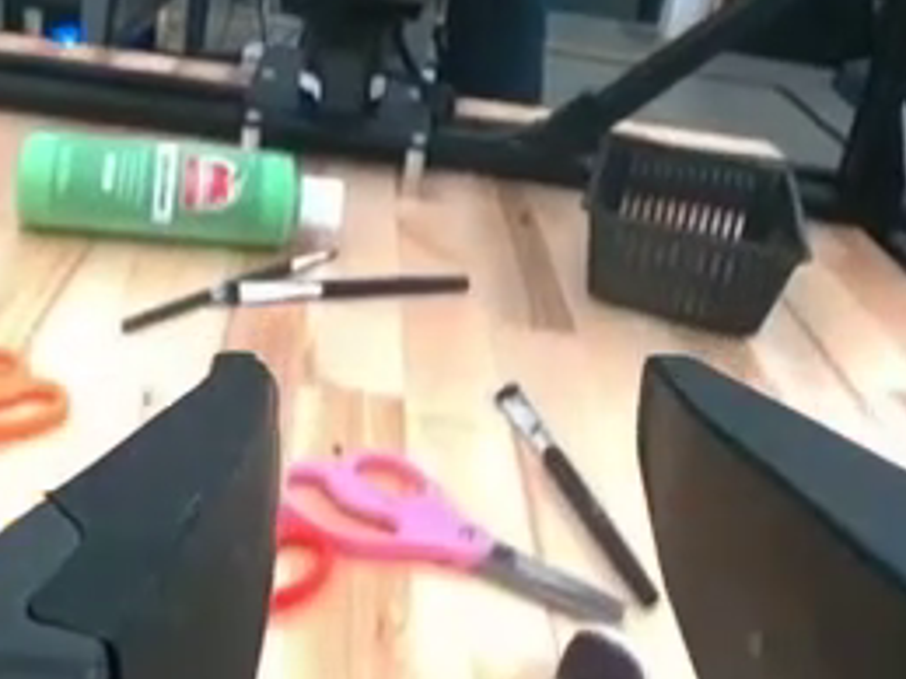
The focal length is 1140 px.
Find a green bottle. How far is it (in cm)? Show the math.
Position in the image: (145, 190)
Edges: (20, 178), (341, 204)
Apparent size = sqrt((341 - 20)**2 + (204 - 178)**2) = 322 px
Physical size ~ 16.0 cm
Depth = focal length * physical size / apparent size = 1140 * 16.0 / 322 = 56.6 cm
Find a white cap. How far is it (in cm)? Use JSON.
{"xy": [316, 190], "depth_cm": 58.9}
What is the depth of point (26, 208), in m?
0.558
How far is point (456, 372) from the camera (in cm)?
49.9
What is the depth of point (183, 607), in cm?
6.7
